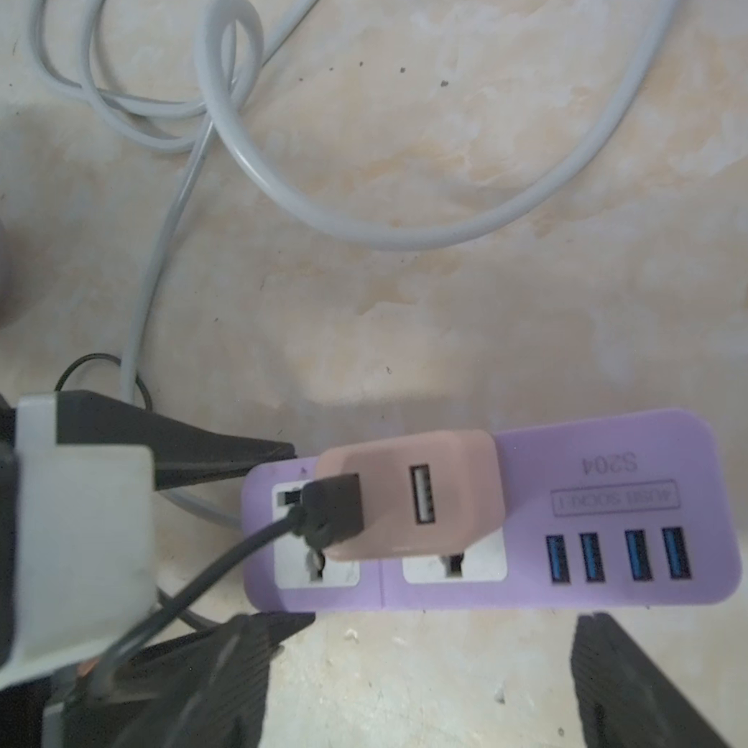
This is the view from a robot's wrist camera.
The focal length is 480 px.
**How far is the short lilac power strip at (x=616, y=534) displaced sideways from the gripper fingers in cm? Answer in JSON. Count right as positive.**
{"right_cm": 5.1}

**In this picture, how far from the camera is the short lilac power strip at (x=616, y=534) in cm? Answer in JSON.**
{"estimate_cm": 12.7}

